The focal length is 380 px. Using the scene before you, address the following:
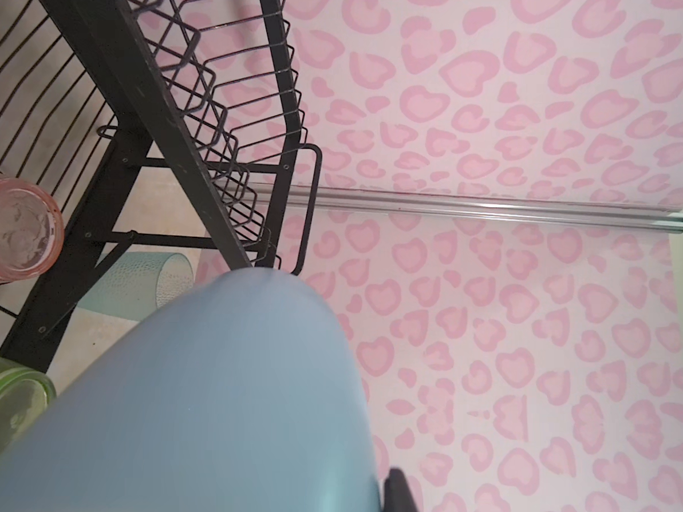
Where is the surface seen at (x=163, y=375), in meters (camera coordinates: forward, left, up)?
(0.073, 0.033, -0.021)

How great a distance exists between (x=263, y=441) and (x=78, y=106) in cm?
50.2

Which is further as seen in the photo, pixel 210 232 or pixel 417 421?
pixel 417 421

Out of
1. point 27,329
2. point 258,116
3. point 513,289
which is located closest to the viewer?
point 27,329

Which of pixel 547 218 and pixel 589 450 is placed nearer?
pixel 589 450

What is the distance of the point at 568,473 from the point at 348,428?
0.760 m

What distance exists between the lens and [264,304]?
4.03 inches

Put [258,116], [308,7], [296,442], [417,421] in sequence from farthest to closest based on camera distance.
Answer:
[417,421]
[258,116]
[308,7]
[296,442]

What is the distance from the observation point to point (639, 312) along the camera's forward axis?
27.88 inches

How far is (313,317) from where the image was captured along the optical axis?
0.370 ft

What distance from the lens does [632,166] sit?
638mm

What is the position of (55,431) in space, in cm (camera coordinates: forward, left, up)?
(6.4, 4.6, -2.7)

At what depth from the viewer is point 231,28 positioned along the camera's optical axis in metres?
0.494

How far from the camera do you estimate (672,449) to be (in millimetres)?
636

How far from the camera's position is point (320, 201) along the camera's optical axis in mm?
802

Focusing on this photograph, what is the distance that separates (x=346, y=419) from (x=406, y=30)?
0.486 m

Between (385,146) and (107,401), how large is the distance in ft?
2.101

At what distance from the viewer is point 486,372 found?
702mm

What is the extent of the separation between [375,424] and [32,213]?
0.588 meters

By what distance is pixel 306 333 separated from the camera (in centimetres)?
10.0

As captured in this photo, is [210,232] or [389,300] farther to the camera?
[389,300]

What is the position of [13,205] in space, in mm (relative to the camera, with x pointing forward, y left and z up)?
(264, 211, 30)
